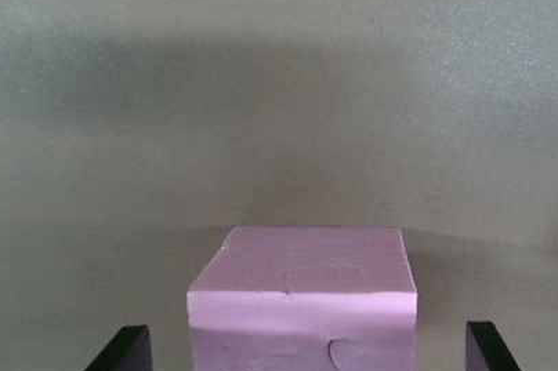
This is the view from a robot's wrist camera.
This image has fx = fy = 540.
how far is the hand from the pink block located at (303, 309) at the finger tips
about 2.3 cm
